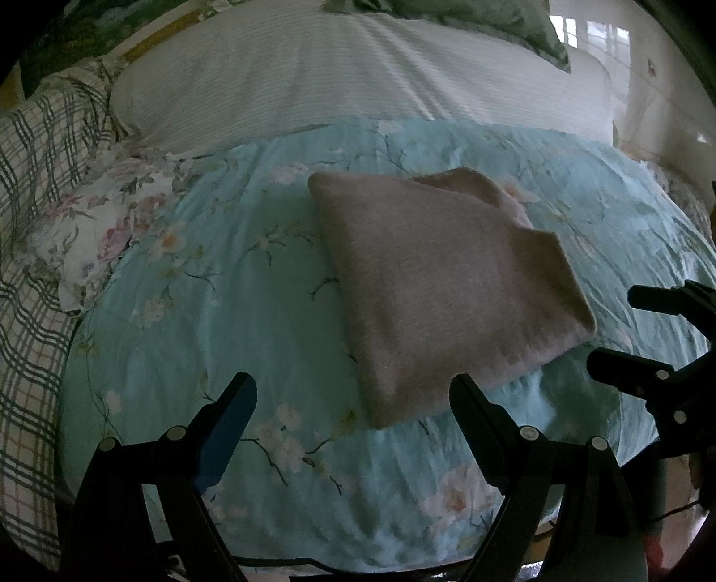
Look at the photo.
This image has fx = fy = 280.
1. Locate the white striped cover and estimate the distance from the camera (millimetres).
(x=358, y=75), 428 mm
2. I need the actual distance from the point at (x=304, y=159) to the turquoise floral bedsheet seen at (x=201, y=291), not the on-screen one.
~310 mm
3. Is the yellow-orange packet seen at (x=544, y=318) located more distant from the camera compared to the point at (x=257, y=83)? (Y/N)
not visible
